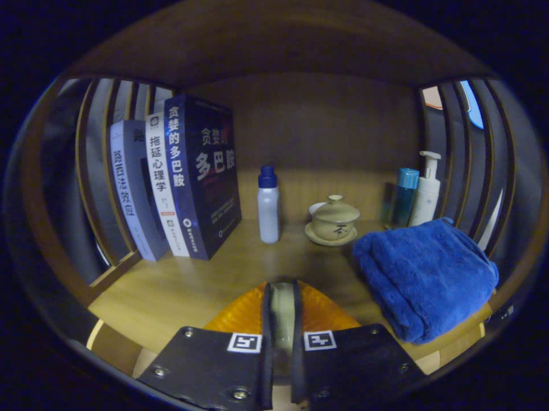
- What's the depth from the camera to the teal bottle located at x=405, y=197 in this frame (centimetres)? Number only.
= 26.7
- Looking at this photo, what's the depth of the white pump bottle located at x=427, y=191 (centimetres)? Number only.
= 24.2
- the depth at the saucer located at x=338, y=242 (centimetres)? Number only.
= 26.7
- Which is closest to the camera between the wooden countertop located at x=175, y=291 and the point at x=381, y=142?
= wooden countertop located at x=175, y=291
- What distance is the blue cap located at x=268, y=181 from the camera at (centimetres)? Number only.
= 27.4
